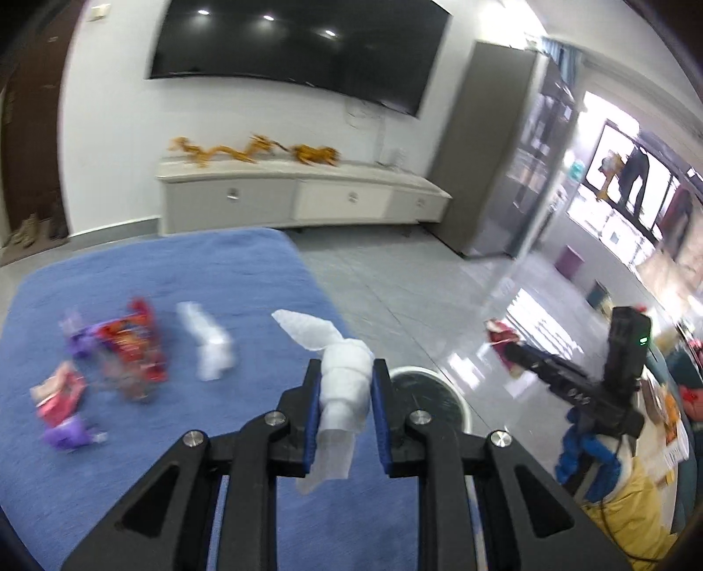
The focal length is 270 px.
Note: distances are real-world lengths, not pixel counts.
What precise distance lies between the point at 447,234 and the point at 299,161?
123.7cm

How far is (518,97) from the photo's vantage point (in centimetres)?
113.1

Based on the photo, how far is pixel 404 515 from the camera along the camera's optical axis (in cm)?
19.7

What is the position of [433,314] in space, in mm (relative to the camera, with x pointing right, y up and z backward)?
(416, -90, -1270)

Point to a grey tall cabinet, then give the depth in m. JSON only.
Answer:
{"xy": [488, 154], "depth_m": 1.480}

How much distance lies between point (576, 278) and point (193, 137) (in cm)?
416.2

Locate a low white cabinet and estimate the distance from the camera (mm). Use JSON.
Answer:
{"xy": [299, 198], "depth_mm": 1228}

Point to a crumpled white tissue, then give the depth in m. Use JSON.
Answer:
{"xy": [341, 387], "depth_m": 0.105}

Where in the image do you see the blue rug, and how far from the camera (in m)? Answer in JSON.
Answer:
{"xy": [176, 281], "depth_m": 0.346}

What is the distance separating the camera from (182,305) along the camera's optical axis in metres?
0.32

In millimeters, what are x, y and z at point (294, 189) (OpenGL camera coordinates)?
(-248, 495, -1180)

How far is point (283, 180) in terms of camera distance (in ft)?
3.65

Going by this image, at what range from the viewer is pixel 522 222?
2.08m

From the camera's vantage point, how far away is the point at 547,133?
4.521 ft

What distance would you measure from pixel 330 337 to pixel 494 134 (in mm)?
1953

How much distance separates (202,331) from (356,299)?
3.107ft

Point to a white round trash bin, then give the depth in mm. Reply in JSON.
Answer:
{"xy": [433, 395], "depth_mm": 631}

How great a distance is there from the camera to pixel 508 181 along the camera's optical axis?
5.027 feet

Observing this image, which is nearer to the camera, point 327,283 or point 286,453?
point 286,453

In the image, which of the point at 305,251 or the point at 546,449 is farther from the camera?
the point at 305,251

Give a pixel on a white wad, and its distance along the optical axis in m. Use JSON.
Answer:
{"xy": [207, 347], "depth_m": 0.249}

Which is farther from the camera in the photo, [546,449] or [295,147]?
[295,147]

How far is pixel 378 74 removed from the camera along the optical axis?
1119mm
